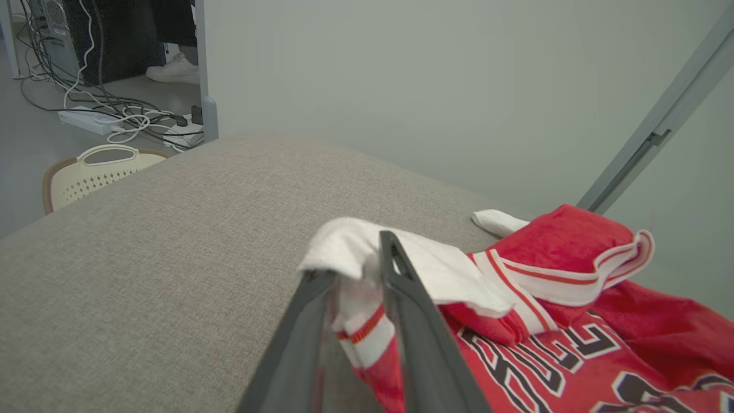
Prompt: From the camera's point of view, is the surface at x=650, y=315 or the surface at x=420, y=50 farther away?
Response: the surface at x=420, y=50

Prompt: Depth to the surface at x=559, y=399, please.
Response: 5.8 inches

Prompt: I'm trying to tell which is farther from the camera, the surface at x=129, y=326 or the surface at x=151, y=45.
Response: the surface at x=151, y=45

